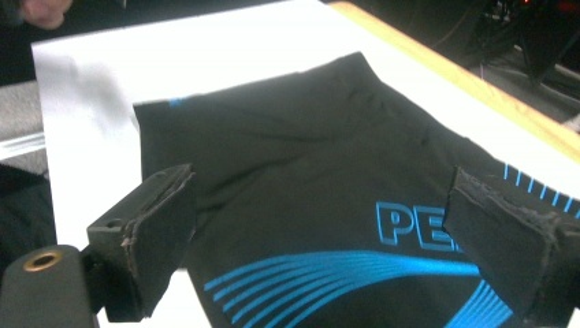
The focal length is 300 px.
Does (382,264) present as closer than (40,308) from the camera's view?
No

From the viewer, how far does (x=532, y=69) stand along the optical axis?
148.3cm

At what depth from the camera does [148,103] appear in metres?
0.350

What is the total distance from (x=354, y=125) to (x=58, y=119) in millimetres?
342

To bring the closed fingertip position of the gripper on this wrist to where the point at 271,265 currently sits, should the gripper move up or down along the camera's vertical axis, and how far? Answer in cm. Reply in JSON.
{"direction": "down", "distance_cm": 7.0}

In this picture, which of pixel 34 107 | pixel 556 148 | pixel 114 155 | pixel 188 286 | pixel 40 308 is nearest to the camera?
pixel 40 308

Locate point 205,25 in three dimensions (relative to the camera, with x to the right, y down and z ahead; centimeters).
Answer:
(-14.5, -24.0, 51.3)

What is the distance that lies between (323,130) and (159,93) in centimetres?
21.4

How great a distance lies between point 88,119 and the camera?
340mm

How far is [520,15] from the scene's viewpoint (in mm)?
1564

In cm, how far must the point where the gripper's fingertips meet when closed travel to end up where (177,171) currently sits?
4.9

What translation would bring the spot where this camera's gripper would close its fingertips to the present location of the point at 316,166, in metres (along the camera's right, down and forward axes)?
(0.018, -0.004, 0.187)

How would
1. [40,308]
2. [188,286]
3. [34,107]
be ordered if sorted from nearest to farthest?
[40,308], [188,286], [34,107]

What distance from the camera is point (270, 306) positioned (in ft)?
0.679

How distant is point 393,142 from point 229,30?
13.59 inches

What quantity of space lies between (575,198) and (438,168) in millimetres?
126

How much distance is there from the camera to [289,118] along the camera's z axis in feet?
1.160

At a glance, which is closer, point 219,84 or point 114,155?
point 114,155

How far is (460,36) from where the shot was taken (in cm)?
140.8

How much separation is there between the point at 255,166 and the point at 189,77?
0.191 metres

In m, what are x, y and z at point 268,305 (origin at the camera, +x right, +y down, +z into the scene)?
(-0.014, 0.100, 0.208)

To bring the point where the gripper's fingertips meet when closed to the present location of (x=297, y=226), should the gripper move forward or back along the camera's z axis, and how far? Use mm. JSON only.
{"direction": "forward", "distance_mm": 135}

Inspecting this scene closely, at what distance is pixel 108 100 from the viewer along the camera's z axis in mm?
365

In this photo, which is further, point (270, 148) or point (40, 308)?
point (270, 148)

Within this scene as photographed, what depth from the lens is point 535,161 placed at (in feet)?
1.095

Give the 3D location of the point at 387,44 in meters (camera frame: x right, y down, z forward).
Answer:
(0.180, -0.219, 0.543)

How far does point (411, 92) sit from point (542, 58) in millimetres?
1522
